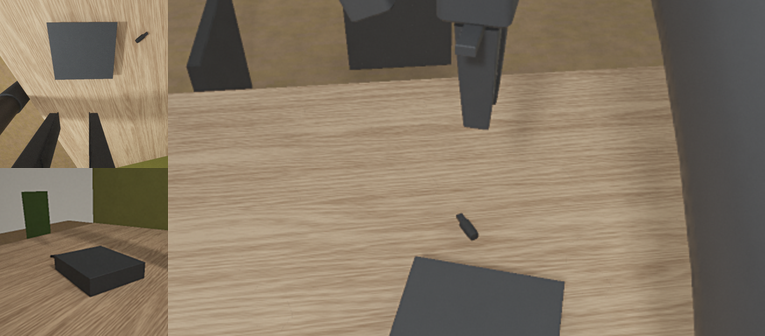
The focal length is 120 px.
The segment joining the plug at (141, 37) and the box at (82, 49) has a length of 172 millimetres.
The camera is separated from the plug at (141, 37) by 327 millimetres.
As far as I can tell, the spot at pixel (165, 159) is 563 millimetres from the camera.
Measured in 3D, the distance from the spot at pixel (165, 159) to the spot at pixel (145, 89) is 424 millimetres.
From where the picture was taken, the box at (82, 49) is about 318 millimetres away.
